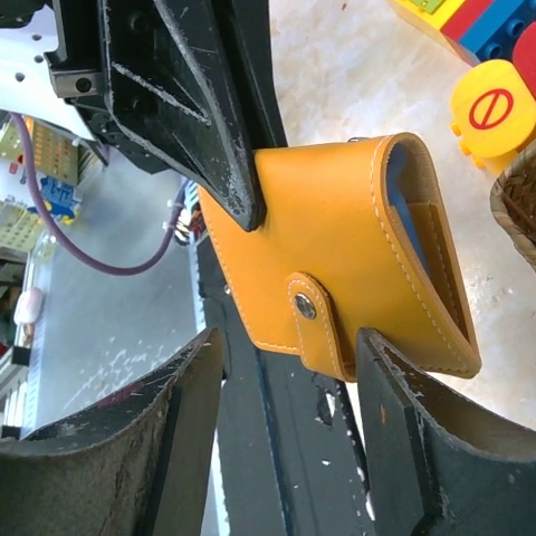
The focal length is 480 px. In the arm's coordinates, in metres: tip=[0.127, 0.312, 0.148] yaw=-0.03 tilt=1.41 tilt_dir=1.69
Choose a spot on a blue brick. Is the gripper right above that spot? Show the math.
Blue brick: pixel (495, 32)
Where the gripper would land: (316, 347)
Gap right in the picture: about 0.061 m
Gap up in the picture: about 0.191 m
Picture right, in the arm's axes = (cos(yaw), sin(yaw)) = (cos(-0.03), sin(-0.03)) = (1.000, -0.030)
Picture up, in the arm's axes = (-sin(yaw), cos(yaw)) = (0.030, 1.000)
Move = gap right * picture right + gap up * picture up = 0.061 * (1.000, -0.030) + 0.191 * (0.030, 1.000) = (0.067, 0.189) m
New position = tip + move = (0.127, 0.312) + (0.067, 0.189) = (0.194, 0.501) m
Length of the move = sqrt(0.067^2 + 0.189^2) = 0.201 m
Lined up (within 0.02 m)? 0.201 >= 0.02, so no
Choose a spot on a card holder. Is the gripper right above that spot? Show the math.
Card holder: pixel (343, 267)
Where the gripper would land: (316, 347)
Gap right in the picture: about 0.027 m
Gap up in the picture: about 0.012 m
Picture right, in the arm's axes = (cos(yaw), sin(yaw)) = (cos(-0.03), sin(-0.03)) = (1.000, -0.030)
Picture up, in the arm's axes = (-sin(yaw), cos(yaw)) = (0.030, 1.000)
Move = gap right * picture right + gap up * picture up = 0.027 * (1.000, -0.030) + 0.012 * (0.030, 1.000) = (0.027, 0.011) m
New position = tip + move = (0.127, 0.312) + (0.027, 0.011) = (0.154, 0.323) m
Length of the move = sqrt(0.027^2 + 0.011^2) = 0.029 m
Lined up (within 0.02 m)? 0.029 >= 0.02, so no
